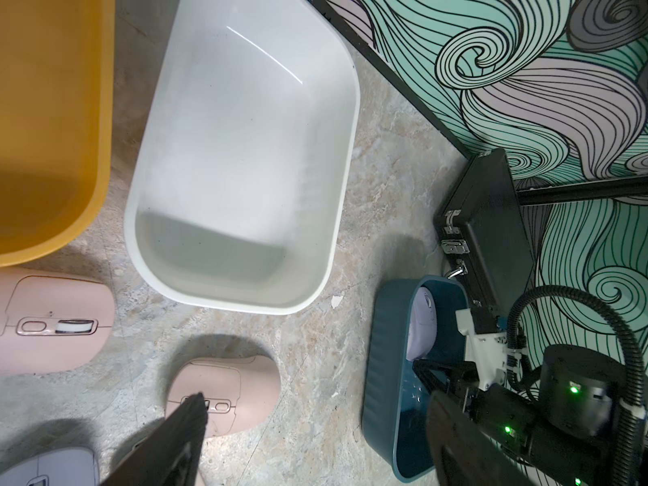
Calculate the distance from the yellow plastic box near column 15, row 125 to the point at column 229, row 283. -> 17.4cm
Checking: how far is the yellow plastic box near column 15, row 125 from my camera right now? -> 16.7cm from the camera.
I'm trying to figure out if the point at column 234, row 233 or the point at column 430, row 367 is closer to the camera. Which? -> Pretty sure it's the point at column 234, row 233.
